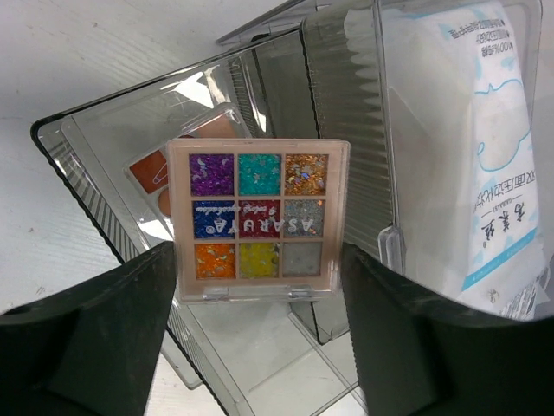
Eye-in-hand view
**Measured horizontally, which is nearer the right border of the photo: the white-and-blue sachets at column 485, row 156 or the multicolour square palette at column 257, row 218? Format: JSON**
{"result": "the white-and-blue sachets"}

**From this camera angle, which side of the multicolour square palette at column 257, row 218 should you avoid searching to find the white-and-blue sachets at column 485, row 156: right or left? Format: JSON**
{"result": "left"}

